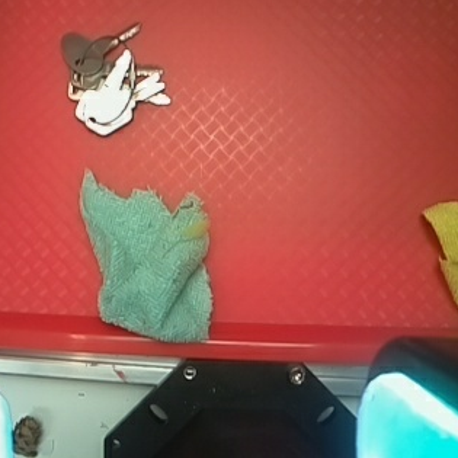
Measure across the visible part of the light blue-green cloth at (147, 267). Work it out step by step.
Physical span ≈ 8.1 cm
Edge pixels: (143, 191), (151, 337)
Apparent span = √((151 - 143)² + (337 - 191)²) = 146 px
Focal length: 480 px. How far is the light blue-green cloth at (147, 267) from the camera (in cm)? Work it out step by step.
Distance from the camera = focal length · physical span / apparent span = 480 · 8.1 / 146 = 26.6 cm
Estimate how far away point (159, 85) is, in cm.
28.6
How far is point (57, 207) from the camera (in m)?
0.282
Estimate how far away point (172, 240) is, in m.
0.264
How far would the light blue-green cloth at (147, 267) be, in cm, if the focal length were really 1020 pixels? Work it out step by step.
Distance from the camera = focal length · physical span / apparent span = 1020 · 8.1 / 146 = 56.6 cm
